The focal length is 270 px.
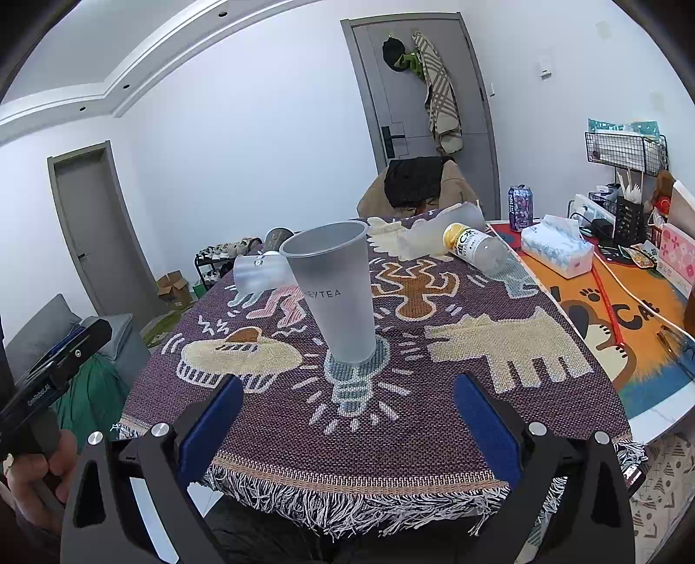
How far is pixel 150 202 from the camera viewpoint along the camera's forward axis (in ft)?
6.798

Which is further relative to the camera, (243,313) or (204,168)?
(204,168)

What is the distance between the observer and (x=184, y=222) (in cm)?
215.8

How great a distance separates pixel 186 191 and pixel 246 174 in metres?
0.678

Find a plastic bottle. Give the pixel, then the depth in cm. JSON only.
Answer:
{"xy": [476, 247], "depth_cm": 40.0}

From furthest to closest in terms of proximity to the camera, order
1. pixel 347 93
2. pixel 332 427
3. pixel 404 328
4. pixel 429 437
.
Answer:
pixel 347 93, pixel 404 328, pixel 332 427, pixel 429 437

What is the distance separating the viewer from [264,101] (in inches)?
61.05

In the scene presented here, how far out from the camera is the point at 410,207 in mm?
1143

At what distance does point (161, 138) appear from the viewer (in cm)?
171.9

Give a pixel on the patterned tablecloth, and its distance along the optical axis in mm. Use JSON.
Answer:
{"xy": [435, 391], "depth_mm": 250}

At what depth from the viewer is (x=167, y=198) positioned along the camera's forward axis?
204.5 centimetres

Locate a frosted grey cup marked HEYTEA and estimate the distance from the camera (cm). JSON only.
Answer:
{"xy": [337, 295], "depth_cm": 25.0}

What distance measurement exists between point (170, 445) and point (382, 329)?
30.7cm

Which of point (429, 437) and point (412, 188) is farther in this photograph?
point (412, 188)

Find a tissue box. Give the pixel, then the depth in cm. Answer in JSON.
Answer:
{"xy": [556, 252], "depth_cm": 35.6}

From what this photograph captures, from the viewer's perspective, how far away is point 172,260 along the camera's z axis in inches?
94.71

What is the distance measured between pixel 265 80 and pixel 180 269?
6.678 feet

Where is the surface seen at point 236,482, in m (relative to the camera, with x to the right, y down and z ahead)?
(-0.106, 0.177, 0.194)

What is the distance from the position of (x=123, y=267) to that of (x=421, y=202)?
2780 millimetres

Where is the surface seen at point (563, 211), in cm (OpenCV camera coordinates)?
(102.2, -41.1, 90.4)

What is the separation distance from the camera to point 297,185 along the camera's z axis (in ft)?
6.192
